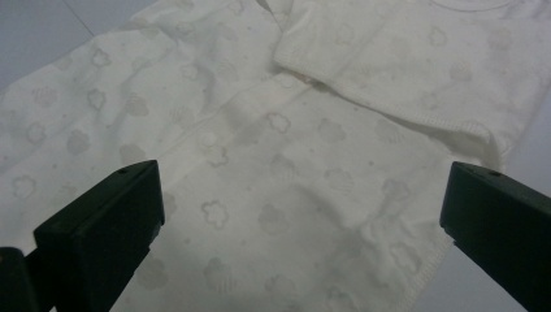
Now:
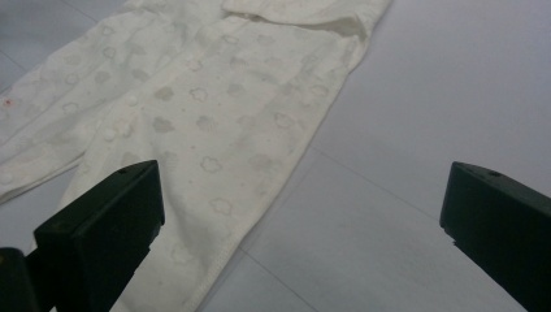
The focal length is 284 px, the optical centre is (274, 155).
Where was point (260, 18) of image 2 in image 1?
[328, 88]
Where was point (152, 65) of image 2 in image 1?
[154, 139]
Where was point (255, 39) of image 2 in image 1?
[315, 126]
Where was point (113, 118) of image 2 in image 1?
hidden
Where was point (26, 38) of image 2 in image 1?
out of view
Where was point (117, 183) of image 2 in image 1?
on the gripper
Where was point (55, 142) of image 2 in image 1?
out of view
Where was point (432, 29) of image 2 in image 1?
out of view
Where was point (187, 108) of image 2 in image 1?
[194, 240]
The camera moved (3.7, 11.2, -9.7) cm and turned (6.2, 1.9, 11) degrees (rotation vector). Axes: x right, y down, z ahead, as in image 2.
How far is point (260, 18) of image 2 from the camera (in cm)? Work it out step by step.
Match in image 1: (328, 88)
Lens distortion: small
Corrected for the turn = (328, 88) rotated by (-6.2, -1.9, -11) degrees = (307, 112)
Parallax in y = 112 - 18 = 94 px
Pixels from centre = 112 - 155 = -43 px
Depth = (focal length · move down - pixels from centre · move ahead) / parallax = (284 · 11.2 - (-43) · (-9.7)) / 94 = (3180.8 - 417.1) / 94 = 2763.7 / 94 = 29.4 cm
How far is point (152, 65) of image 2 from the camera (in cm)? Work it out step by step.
Match in image 1: (154, 139)
Lens distortion: small
Corrected for the turn = (154, 139) rotated by (-6.2, -1.9, -11) degrees = (144, 194)
Parallax in y = 194 - 65 = 129 px
Pixels from centre = 194 - 155 = 39 px
Depth = (focal length · move down - pixels from centre · move ahead) / parallax = (284 · 11.2 - 39 · (-9.7)) / 129 = (3180.8 - (-378.3)) / 129 = 3559.1 / 129 = 27.6 cm
